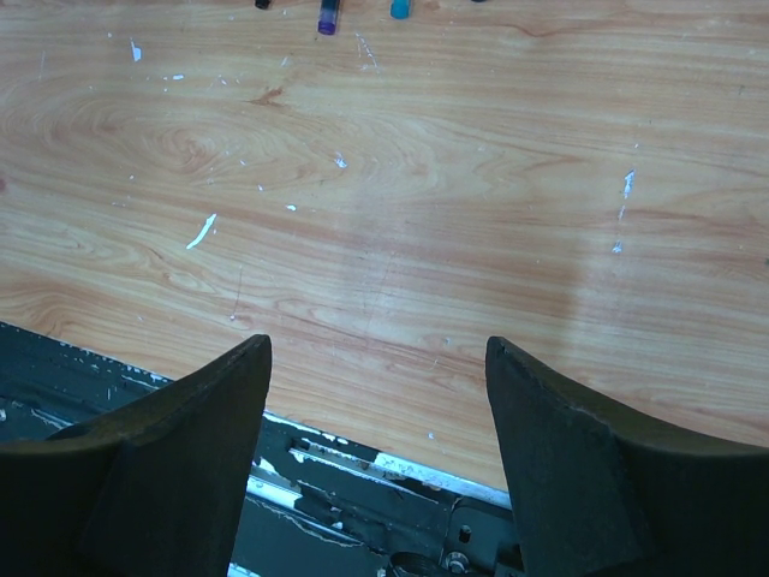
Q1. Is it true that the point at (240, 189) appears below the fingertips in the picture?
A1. No.

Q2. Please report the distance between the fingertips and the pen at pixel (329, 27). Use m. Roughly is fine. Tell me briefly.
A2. Straight-line range from the fingertips to the pen at pixel (329, 27): 0.21 m.

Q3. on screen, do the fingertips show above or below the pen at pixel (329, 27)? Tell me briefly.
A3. In the 2D image, the fingertips are below the pen at pixel (329, 27).

